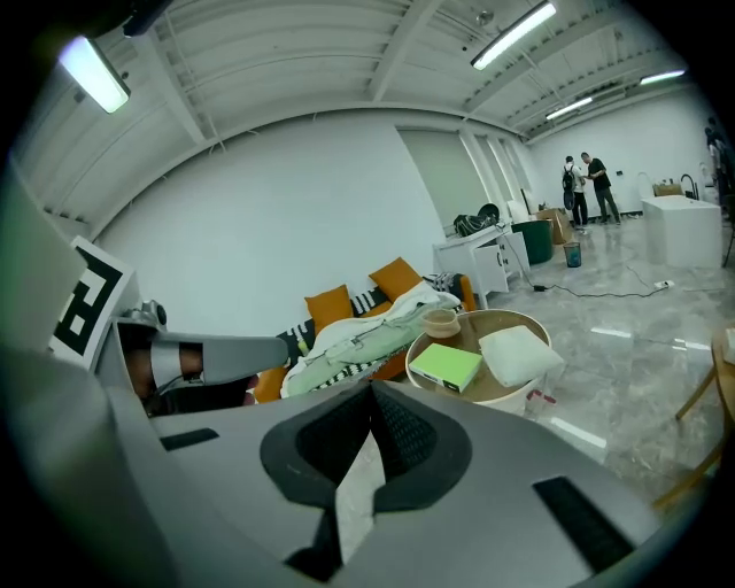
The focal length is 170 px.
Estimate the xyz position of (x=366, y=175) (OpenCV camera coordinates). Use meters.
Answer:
(-0.057, -1.306, 1.633)

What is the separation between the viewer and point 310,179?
1459 mm

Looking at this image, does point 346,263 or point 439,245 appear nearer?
point 346,263

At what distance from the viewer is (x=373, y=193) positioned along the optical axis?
1672mm

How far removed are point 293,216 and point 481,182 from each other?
3.148 m

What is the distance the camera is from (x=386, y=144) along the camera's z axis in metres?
1.671

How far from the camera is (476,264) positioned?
1.549 metres

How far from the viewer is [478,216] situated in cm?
165.8

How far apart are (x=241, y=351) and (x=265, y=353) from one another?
22 millimetres

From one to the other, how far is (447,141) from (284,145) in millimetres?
2526

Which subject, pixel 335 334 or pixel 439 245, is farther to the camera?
pixel 439 245

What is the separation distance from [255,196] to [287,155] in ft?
1.796

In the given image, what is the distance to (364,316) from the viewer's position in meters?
1.538

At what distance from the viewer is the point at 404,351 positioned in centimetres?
108.2

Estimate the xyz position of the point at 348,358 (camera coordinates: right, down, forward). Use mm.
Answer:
(-150, 392, 1053)

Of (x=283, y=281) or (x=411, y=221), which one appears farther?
(x=411, y=221)

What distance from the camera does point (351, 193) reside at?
5.245ft
